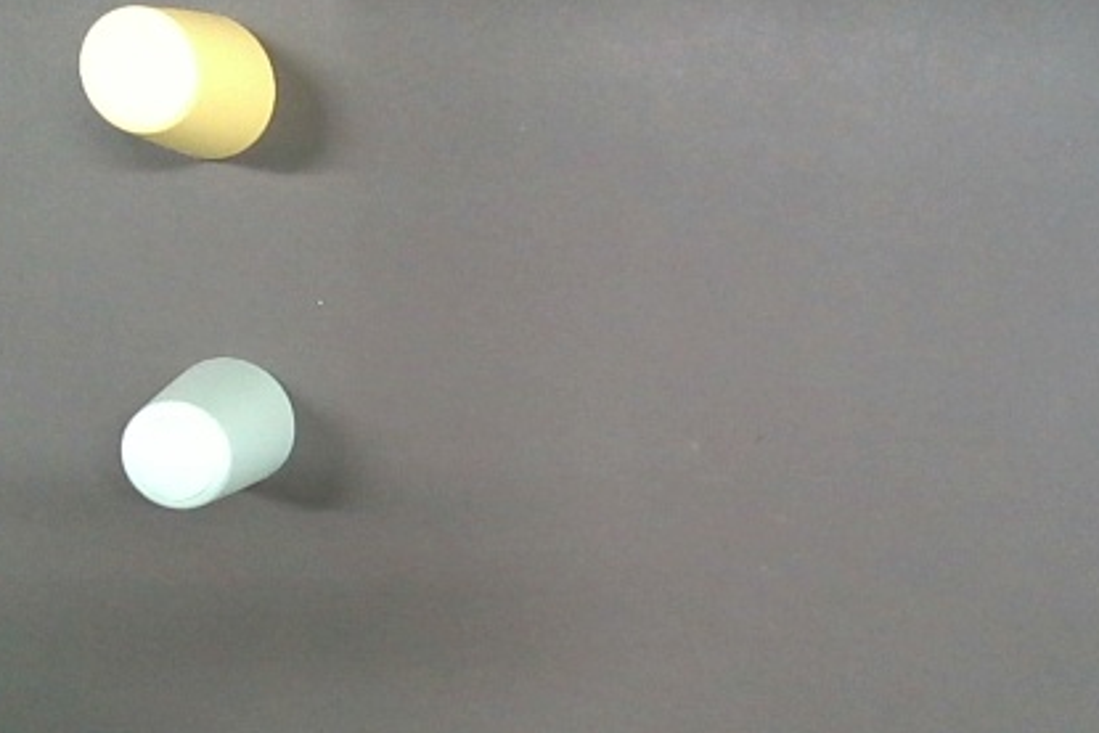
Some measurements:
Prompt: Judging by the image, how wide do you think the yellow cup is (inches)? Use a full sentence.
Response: The breadth of the yellow cup is about 2.6 in.

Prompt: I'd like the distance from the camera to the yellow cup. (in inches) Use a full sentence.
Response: The scene depth at the yellow cup is 18.5 in.

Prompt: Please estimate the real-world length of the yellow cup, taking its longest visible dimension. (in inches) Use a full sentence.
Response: The overall length of the yellow cup works out to 4.0 in.

